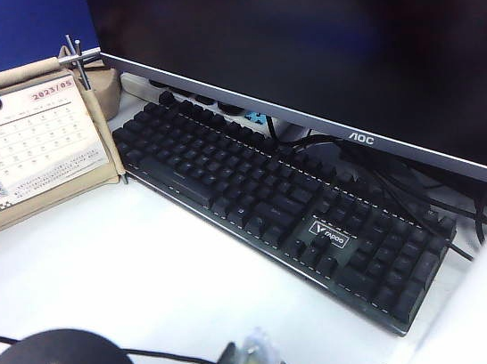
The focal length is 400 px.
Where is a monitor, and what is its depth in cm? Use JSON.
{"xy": [430, 70], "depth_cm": 33.3}
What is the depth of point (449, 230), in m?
0.43
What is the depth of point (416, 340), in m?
0.40
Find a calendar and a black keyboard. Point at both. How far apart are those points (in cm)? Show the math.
Calendar: pixel (44, 141), depth ~ 45.5 cm
Black keyboard: pixel (282, 199), depth ~ 46.2 cm
Offset across the image ~ 27.4 cm
Depth offset = 46.2 - 45.5 = 0.7 cm
Distance = sqrt(offset across the image**2 + depth offset**2) = sqrt(27.4**2 + 0.7**2) = 27.4 cm
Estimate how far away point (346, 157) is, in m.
0.54
